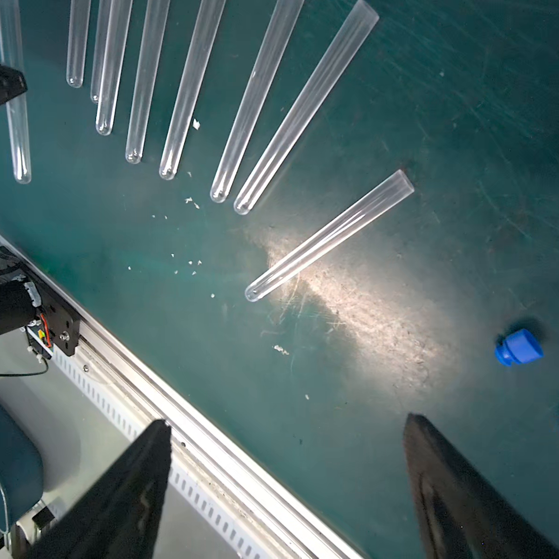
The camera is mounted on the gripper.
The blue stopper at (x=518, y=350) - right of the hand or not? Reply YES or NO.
YES.

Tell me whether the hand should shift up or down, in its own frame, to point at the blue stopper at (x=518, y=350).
down

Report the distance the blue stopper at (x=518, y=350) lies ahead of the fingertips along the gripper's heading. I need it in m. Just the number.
0.075

